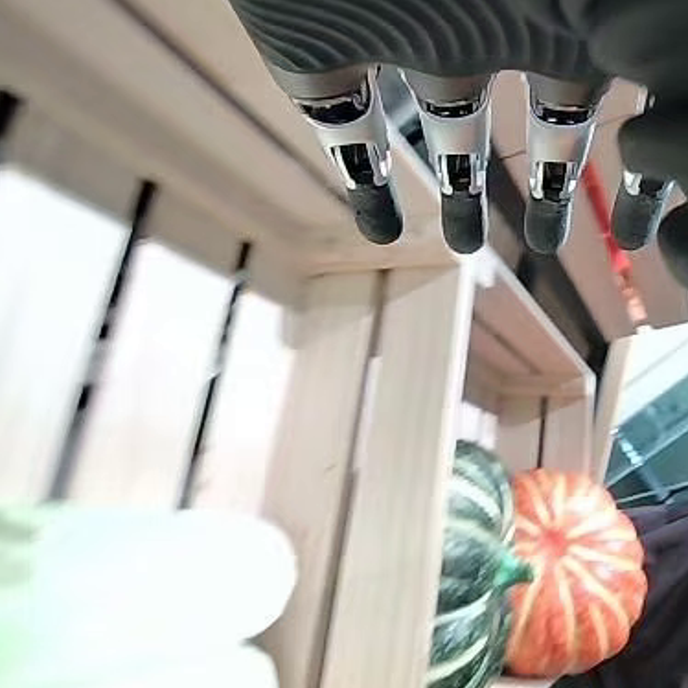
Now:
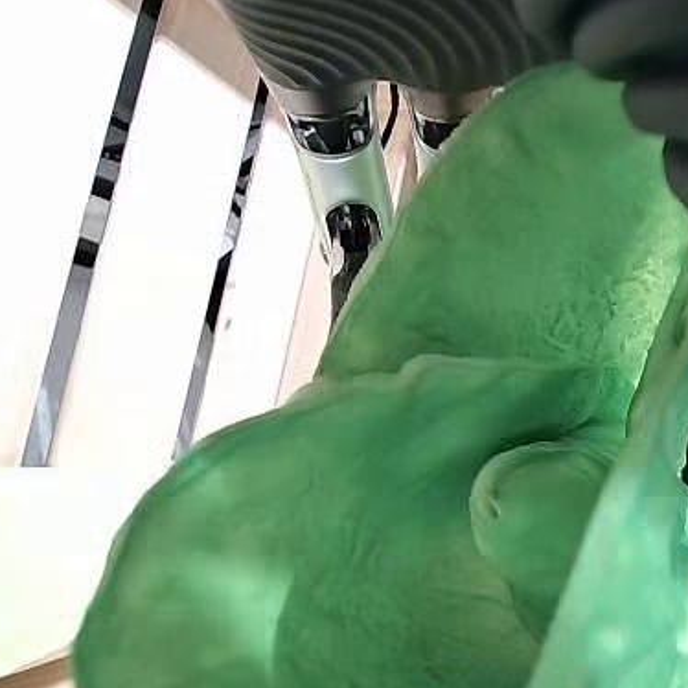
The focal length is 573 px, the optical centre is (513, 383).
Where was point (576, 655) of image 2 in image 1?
out of view
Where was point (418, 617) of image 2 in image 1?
out of view
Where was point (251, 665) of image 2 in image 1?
out of view
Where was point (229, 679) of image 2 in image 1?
out of view
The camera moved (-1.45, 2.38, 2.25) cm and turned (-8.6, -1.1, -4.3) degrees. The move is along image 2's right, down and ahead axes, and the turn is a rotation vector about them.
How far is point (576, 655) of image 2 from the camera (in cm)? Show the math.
Match in image 1: out of view, so can't triangulate
Estimated depth ≈ 9.3 cm
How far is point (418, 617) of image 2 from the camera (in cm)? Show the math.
Match in image 1: out of view, so can't triangulate
Estimated depth ≈ 11.2 cm
